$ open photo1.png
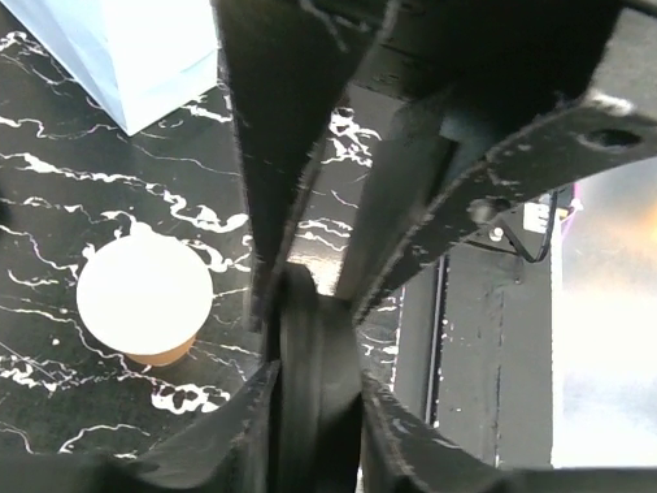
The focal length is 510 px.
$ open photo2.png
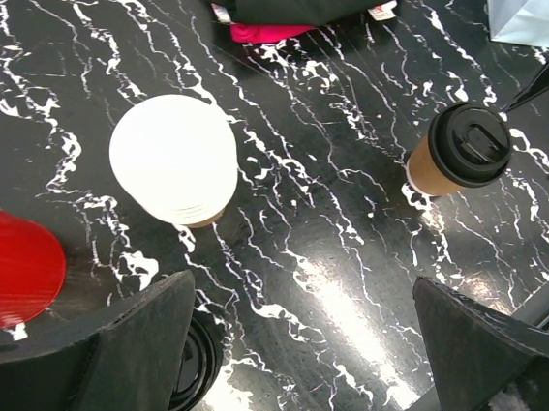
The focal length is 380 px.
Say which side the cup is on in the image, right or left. right
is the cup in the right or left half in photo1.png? left
